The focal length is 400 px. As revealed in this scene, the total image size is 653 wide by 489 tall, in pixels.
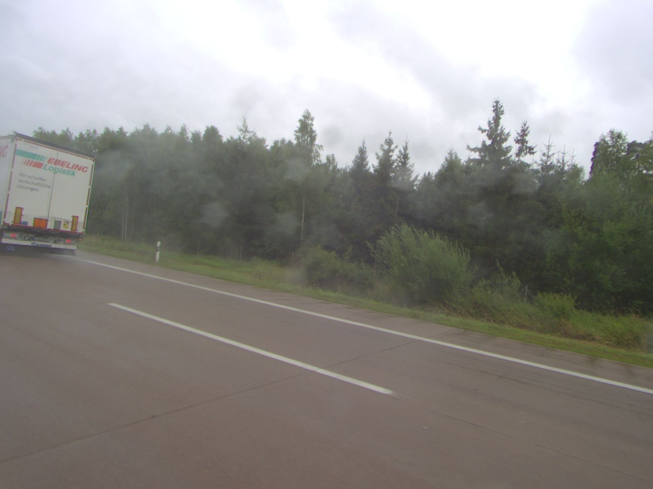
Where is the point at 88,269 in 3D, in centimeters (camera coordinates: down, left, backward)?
(91, 867, -1531)

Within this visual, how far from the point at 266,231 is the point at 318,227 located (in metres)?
4.77

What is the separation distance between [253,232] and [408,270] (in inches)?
834

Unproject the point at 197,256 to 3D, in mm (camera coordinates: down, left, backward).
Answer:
(1022, 10932, -35049)

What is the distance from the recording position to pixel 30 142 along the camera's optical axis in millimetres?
13862

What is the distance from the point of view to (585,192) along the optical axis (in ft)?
66.7

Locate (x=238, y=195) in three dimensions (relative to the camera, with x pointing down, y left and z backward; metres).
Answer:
(-4.28, 8.04, -37.71)

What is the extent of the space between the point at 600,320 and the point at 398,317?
34.0 feet

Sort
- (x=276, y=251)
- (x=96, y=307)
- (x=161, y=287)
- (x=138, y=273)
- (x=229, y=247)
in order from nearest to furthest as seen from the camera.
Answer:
(x=96, y=307) → (x=161, y=287) → (x=138, y=273) → (x=229, y=247) → (x=276, y=251)

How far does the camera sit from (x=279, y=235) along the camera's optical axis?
119 ft

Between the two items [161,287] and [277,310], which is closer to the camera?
[277,310]

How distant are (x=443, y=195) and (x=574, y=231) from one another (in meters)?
19.5

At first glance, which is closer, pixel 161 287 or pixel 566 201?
pixel 161 287

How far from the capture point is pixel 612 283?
67.5ft

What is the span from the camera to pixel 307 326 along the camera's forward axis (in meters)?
8.31

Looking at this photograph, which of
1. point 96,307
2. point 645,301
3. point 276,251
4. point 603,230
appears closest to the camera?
point 96,307

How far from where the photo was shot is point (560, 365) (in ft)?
24.2

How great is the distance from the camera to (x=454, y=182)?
39019mm

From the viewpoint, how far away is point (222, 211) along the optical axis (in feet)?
120

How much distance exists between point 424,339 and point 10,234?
559 inches

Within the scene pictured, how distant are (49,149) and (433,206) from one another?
36.2m

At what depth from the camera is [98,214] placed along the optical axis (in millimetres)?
15546

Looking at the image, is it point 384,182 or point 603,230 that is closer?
point 603,230
